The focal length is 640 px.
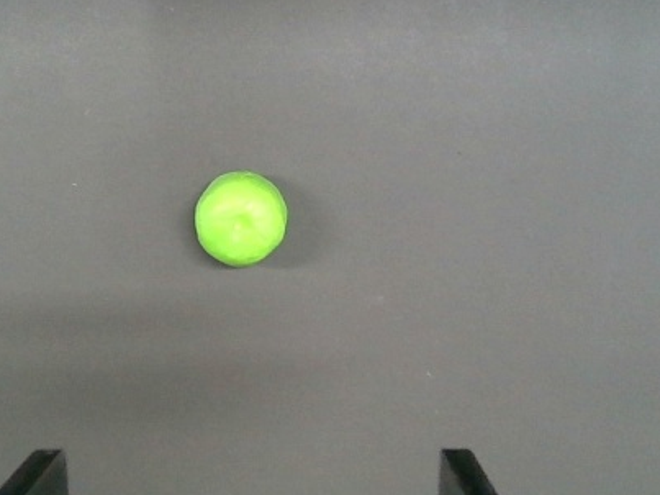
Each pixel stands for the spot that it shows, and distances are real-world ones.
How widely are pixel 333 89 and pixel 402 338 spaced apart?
0.771 ft

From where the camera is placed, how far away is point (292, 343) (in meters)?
0.591

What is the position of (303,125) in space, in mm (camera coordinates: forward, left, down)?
(554, 24, -106)

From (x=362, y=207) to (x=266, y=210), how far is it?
106mm

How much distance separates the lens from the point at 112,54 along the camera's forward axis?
53.1 cm

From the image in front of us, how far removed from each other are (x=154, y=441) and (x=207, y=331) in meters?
0.124

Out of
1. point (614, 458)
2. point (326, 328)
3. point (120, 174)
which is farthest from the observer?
point (614, 458)

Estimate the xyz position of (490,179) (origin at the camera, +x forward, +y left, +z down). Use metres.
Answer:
(0.574, -0.141, -0.060)

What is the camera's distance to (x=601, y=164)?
578 millimetres

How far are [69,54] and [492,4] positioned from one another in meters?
0.363

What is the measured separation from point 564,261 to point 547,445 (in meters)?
0.182

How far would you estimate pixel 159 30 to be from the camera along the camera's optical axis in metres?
0.530

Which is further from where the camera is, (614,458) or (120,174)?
(614,458)

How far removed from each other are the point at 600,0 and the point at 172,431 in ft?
1.785

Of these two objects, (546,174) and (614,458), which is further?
(614,458)

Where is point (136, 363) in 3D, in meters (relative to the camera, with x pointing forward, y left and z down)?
(0.584, 0.182, 0.109)

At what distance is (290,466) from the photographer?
2.015 feet

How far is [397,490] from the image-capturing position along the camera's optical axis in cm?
62.6

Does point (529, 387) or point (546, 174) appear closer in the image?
point (546, 174)

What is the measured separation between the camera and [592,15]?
21.81 inches

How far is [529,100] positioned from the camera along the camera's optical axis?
564 mm

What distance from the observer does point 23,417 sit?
0.587 m

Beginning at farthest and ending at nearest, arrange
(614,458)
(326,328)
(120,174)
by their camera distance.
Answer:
(614,458) → (326,328) → (120,174)
